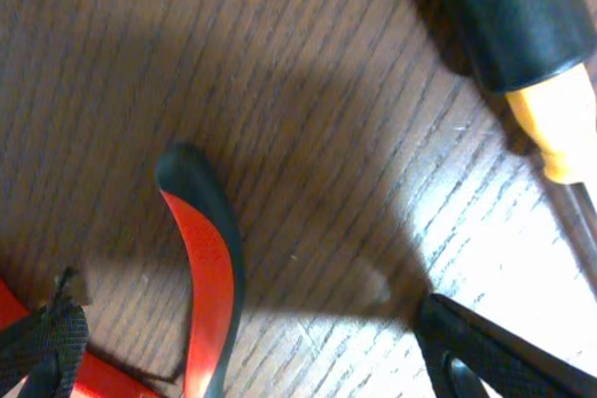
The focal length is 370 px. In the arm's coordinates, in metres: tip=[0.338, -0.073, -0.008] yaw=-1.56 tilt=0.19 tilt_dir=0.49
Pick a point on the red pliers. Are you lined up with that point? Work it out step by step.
Red pliers: pixel (206, 271)
Where the gripper would land: (250, 313)
Gap right in the image: about -0.009 m
Gap up in the image: about 0.017 m
Image right, in the arm's axes = (cos(yaw), sin(yaw)) = (cos(-1.56), sin(-1.56)) = (0.011, -1.000)
Image up, in the arm's axes = (-sin(yaw), cos(yaw)) = (1.000, 0.011)
Move = gap right * image right + gap up * image up = -0.009 * (0.011, -1.000) + 0.017 * (1.000, 0.011) = (0.017, 0.009) m
New position = tip + move = (0.338, -0.073) + (0.017, 0.009) = (0.355, -0.064) m
Length of the move = sqrt(0.017^2 + 0.009^2) = 0.019 m
Lined up (within 0.02 m)? 0.019 < 0.02, so yes
